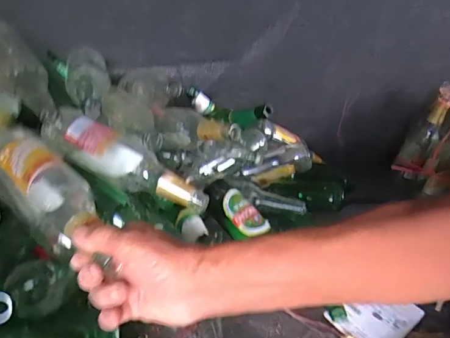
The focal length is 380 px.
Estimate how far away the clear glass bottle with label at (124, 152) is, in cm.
55.9
